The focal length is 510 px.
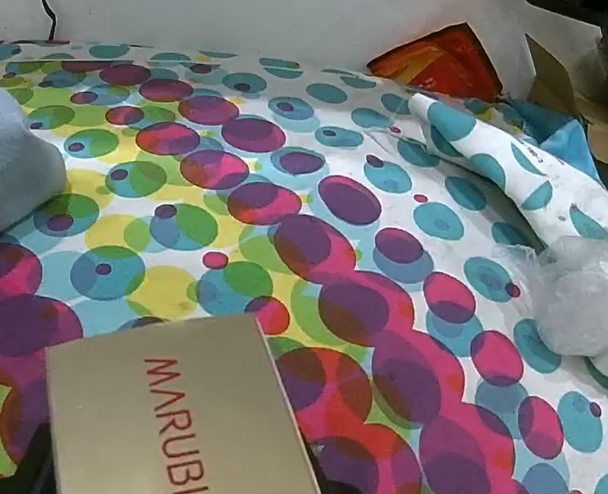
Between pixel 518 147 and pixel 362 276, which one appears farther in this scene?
pixel 518 147

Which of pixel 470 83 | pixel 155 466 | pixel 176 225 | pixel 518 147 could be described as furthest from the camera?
pixel 470 83

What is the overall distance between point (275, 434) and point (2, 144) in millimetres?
124

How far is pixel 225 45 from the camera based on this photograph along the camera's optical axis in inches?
11.88

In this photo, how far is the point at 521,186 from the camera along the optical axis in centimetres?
20.8

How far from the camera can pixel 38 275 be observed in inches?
5.85

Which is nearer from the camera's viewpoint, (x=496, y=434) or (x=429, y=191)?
(x=496, y=434)

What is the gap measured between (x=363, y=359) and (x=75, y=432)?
3.83 inches

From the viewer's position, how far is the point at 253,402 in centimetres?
8.7

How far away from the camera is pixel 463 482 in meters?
0.13

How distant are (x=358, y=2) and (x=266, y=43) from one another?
66mm

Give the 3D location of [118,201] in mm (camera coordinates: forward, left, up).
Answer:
(182, 69, 18)

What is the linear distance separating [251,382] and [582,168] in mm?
270

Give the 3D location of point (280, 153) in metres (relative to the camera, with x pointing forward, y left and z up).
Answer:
(0.226, 0.010, 0.042)

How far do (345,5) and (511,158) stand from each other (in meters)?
0.15

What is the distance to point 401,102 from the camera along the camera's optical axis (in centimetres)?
29.7

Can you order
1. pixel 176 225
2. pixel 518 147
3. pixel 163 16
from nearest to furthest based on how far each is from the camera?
pixel 176 225 → pixel 518 147 → pixel 163 16

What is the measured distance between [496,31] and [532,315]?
210mm

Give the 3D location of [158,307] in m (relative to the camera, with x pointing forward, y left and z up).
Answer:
(0.151, 0.045, -0.019)

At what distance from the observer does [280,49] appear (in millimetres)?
307

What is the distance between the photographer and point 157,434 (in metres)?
0.08

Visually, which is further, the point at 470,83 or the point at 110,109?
the point at 470,83

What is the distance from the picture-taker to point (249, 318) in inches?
3.93
